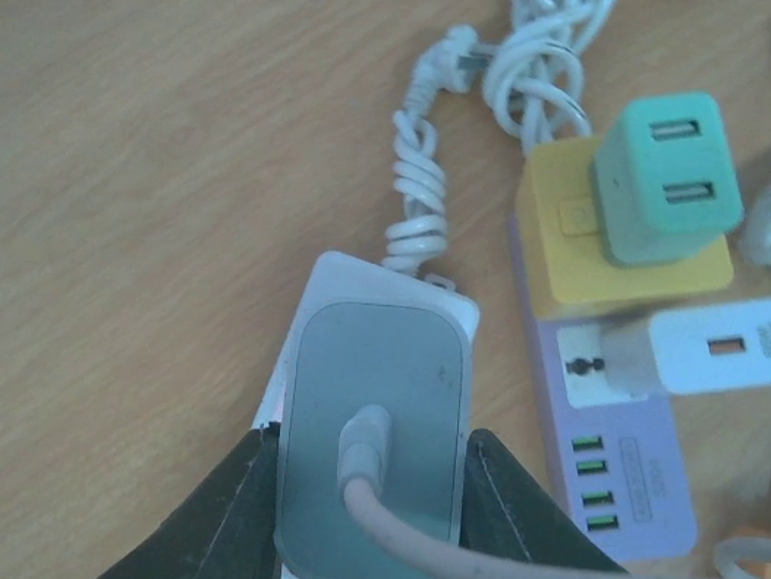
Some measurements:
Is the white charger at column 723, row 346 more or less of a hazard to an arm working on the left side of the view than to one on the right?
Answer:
less
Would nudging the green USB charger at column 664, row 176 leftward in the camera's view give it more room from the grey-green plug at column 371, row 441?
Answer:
no
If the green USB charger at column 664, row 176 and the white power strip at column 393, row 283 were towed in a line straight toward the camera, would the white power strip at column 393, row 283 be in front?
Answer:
no
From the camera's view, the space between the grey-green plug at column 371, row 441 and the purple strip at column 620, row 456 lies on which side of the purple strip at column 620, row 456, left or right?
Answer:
left
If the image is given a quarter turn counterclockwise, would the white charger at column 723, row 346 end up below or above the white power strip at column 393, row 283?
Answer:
above
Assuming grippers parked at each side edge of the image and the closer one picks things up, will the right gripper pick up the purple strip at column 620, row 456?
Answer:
yes
